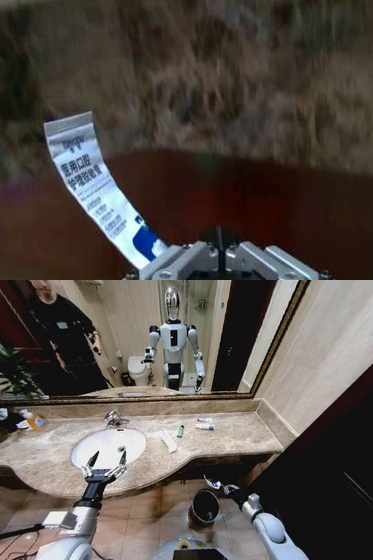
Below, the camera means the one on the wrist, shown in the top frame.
The 3D distance between the spot at pixel (5, 176) and the spot at pixel (236, 56) comes to 344 millimetres.
The image puts the spot at pixel (155, 72) at a depth of 369 millimetres.
The camera's distance to the spot at pixel (33, 119) comes out to 378 millimetres.
Looking at the spot at pixel (5, 176) and the spot at pixel (236, 56), the camera sits closer to the spot at pixel (236, 56).
